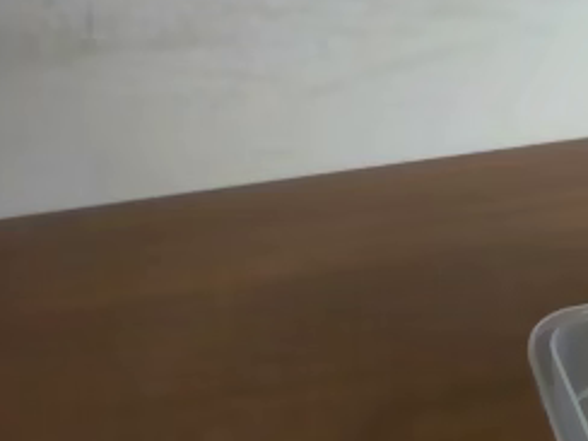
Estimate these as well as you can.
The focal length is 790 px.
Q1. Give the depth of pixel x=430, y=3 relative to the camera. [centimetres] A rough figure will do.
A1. 57

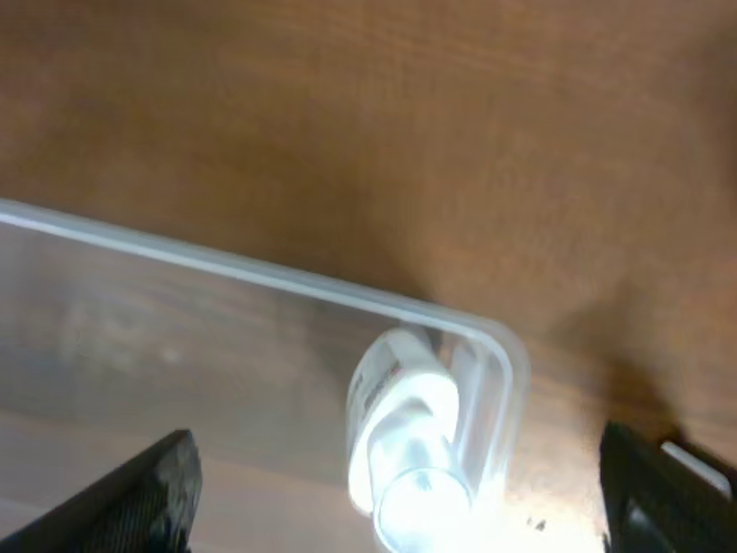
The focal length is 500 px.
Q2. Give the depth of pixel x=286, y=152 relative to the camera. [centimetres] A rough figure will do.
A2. 28

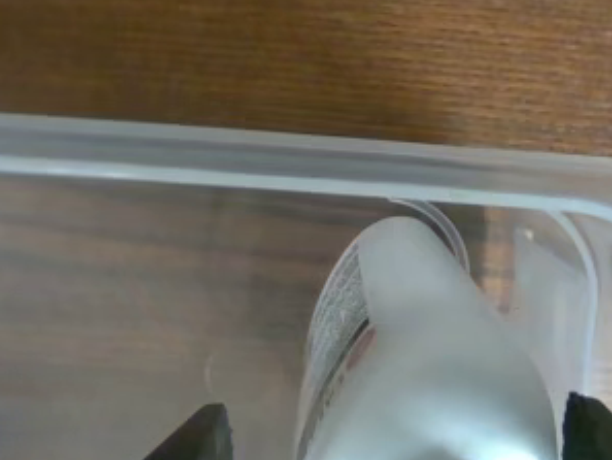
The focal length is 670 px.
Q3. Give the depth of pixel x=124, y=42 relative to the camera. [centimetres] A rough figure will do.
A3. 17

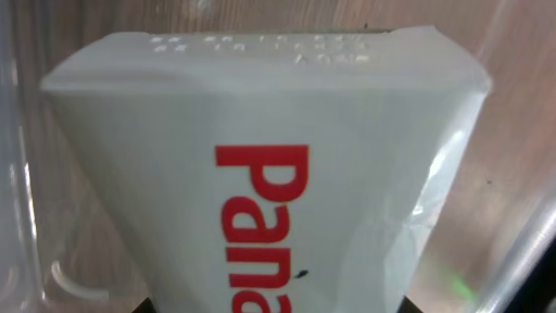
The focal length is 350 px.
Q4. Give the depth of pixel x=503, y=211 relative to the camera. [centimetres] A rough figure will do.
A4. 25

